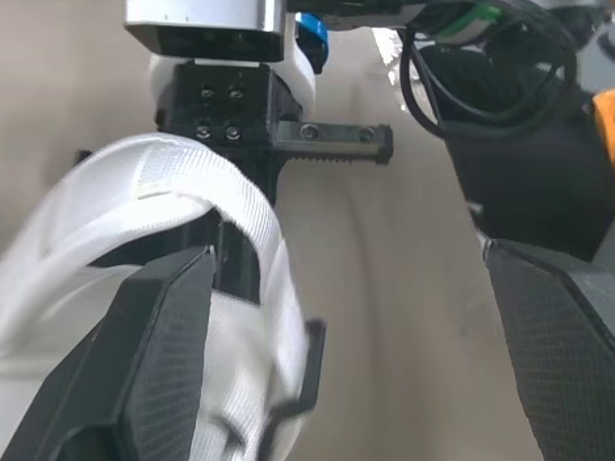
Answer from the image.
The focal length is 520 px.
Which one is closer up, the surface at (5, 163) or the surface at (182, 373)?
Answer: The surface at (182, 373).
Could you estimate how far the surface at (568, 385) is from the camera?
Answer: 7.2 cm.
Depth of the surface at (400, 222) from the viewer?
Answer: 28.9 cm.
